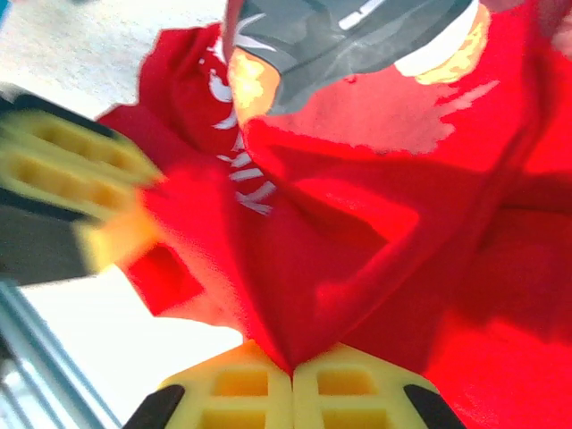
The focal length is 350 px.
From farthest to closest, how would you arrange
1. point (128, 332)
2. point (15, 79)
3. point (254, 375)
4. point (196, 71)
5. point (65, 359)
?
point (15, 79) > point (65, 359) > point (128, 332) > point (196, 71) > point (254, 375)

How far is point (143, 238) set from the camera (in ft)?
0.444

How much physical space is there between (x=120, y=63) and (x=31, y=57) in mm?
167

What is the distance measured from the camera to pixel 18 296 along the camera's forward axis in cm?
36.9

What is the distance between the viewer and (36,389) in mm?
331

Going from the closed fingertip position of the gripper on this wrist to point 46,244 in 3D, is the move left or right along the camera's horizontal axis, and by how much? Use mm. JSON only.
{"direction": "left", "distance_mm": 82}

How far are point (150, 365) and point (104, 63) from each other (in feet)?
1.012

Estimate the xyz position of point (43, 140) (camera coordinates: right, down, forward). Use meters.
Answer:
(-0.084, -0.027, 0.119)

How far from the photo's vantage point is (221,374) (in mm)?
69

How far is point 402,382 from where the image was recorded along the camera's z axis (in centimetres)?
6.3

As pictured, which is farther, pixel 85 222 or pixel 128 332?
pixel 128 332

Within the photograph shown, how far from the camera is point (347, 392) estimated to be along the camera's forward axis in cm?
7.2

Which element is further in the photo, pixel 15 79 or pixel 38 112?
pixel 15 79

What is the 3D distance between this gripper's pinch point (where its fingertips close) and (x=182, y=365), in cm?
20.9

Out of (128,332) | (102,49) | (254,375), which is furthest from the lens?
(102,49)

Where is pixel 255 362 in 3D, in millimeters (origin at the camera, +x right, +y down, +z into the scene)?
(-7, 30, 72)

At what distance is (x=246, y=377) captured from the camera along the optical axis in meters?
0.071

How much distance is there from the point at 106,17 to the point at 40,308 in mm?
317

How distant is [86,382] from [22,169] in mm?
275

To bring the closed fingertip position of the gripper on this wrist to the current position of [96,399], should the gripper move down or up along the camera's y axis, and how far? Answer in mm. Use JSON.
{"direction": "down", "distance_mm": 123}

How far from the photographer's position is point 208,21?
314 mm

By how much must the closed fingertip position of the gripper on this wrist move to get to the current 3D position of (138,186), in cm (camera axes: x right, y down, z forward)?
(-5.8, -4.7, 3.9)

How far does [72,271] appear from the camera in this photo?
13.0 centimetres

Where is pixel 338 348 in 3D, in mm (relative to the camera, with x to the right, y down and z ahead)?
(11, 29, 78)

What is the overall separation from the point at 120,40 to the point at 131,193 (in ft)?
1.038

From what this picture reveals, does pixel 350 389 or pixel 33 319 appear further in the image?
pixel 33 319

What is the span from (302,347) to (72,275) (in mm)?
102
